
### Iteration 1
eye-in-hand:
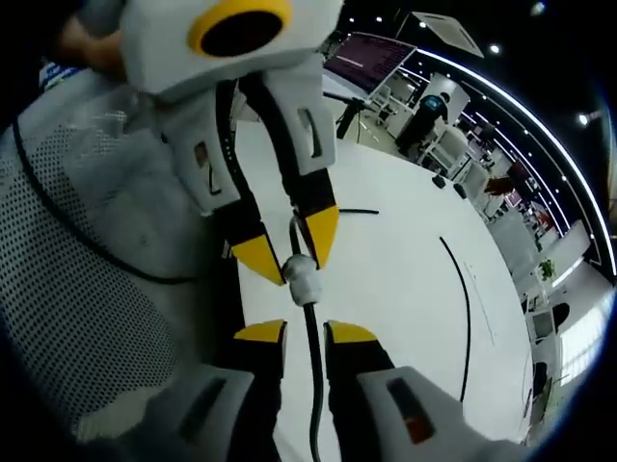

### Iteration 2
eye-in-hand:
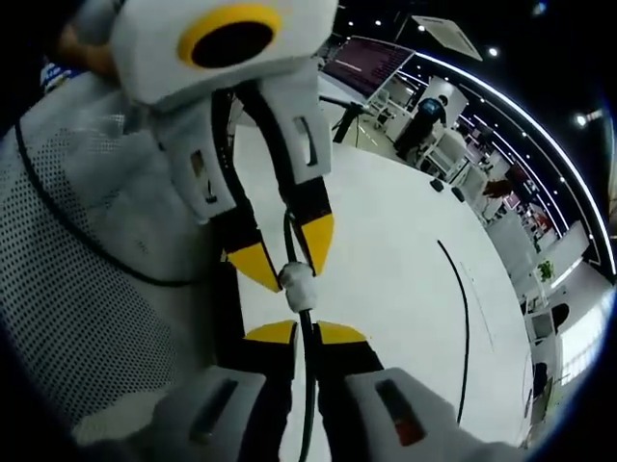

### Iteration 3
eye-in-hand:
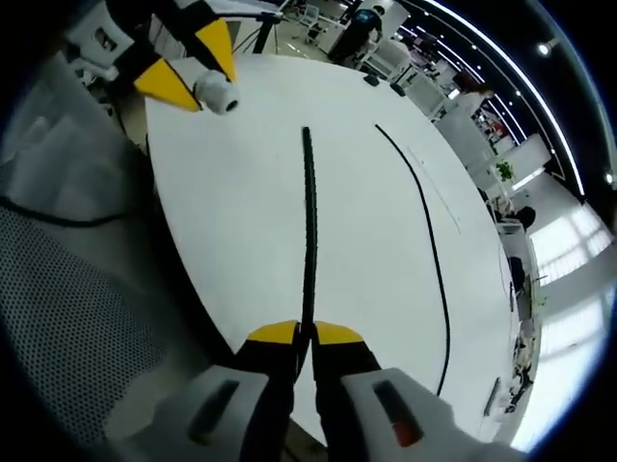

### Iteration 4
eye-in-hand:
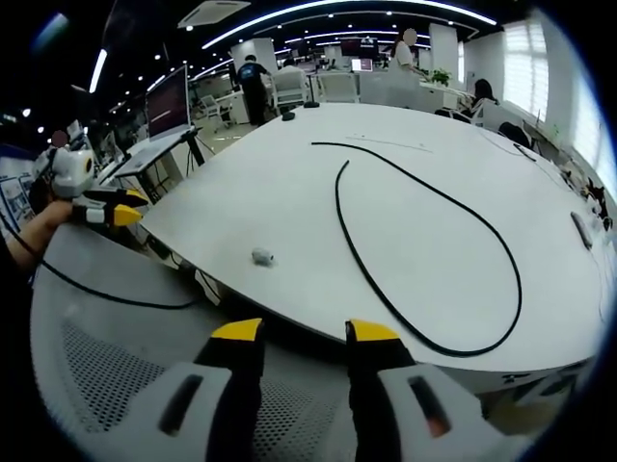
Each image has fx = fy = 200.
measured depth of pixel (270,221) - 14.7 inches.
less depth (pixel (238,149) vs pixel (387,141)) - Pixel (387,141).
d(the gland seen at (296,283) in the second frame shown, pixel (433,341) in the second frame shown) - 12.3 inches.
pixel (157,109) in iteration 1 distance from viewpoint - 2.1 inches.
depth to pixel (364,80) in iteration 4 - 42.7 inches.
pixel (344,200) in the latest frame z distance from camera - 15.1 inches.
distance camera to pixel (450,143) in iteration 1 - 84.2 inches.
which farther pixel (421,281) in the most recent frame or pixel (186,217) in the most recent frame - Pixel (186,217) in the most recent frame.
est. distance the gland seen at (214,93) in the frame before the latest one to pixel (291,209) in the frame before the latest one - 6.9 inches.
